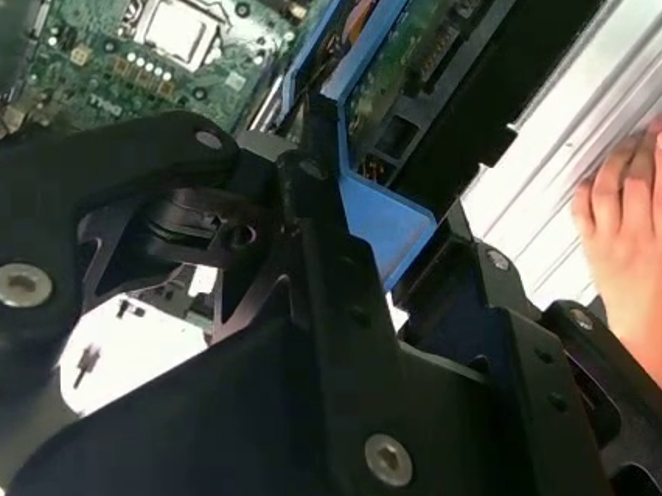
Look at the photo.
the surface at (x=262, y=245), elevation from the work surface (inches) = 15
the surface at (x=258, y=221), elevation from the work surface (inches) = 15
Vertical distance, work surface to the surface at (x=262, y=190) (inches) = 14
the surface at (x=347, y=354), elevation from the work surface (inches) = 16
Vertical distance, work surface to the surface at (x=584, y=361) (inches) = 15
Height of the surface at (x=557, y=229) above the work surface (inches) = 0
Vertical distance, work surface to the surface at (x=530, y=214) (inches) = 0
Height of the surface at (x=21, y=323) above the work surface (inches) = 17
